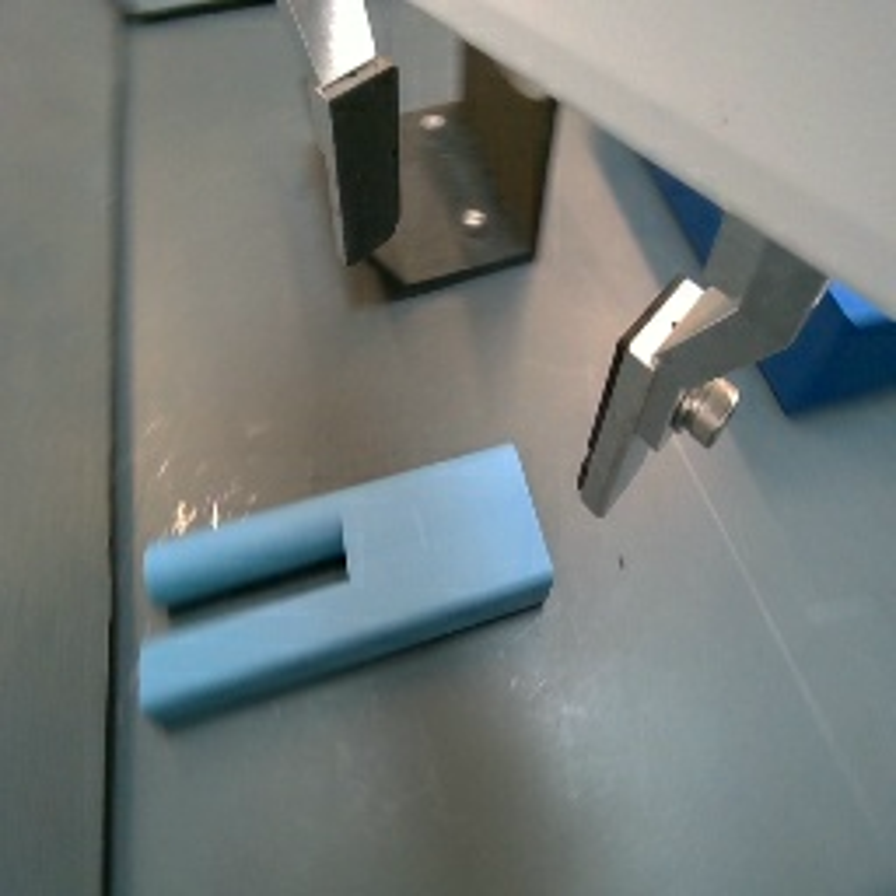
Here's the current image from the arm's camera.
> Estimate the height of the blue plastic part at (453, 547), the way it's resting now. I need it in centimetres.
about 2.0 cm
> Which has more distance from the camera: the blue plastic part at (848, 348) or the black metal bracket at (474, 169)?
the black metal bracket
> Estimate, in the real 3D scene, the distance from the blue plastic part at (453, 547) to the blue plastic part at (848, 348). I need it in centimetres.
about 18.5 cm
